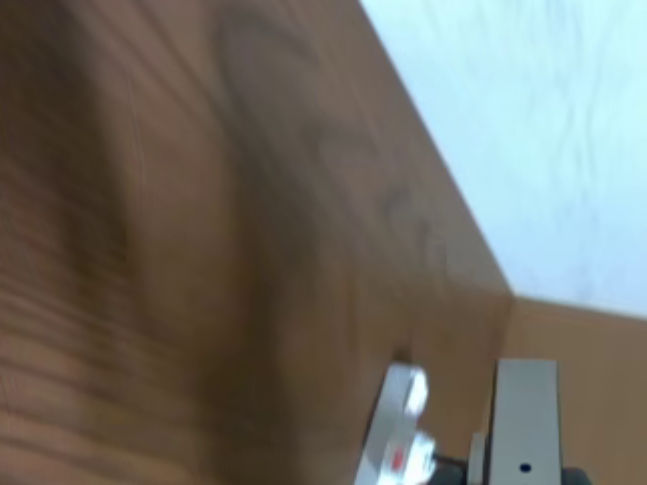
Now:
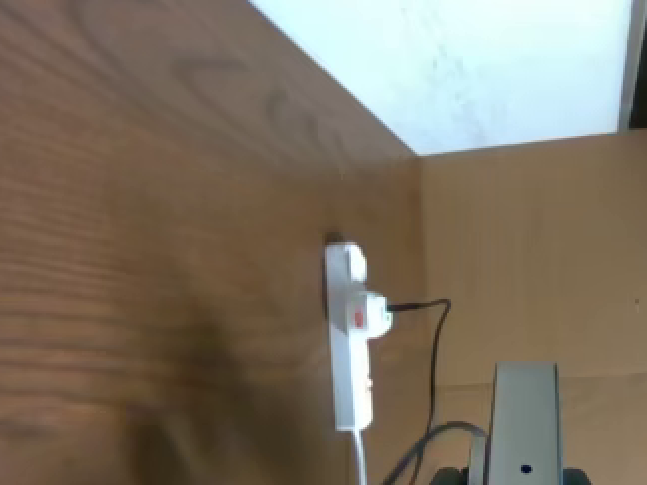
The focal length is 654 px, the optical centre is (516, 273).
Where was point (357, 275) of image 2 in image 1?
[413, 408]
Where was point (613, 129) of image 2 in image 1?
out of view
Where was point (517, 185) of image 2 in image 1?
[609, 356]
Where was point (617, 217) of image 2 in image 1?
out of view
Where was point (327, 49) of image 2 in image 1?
[466, 161]
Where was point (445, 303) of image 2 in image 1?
hidden
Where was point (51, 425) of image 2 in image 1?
out of view
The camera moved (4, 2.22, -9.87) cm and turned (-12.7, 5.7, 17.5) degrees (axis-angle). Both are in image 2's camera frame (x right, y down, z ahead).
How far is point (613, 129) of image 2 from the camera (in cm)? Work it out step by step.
Same point in image 1: out of view, so can't triangulate
Estimated depth ~ 109.3 cm
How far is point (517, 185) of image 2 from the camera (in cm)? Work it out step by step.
Same point in image 1: (609, 356)
Lens distortion: small
Corrected for the turn = (609, 356) rotated by (12.7, -5.7, -17.5) degrees = (543, 191)
Disparity in x = 543 - 517 = 26 px
Pixels from centre = 543 - 516 = 27 px
Depth = (focal length * move right - pixels from centre * move ahead) / disparity = (654 * 4 - 27 * (-9.87)) / 26 = (2616 - (-266.49)) / 26 = 2882.49 / 26 = 110.9 cm
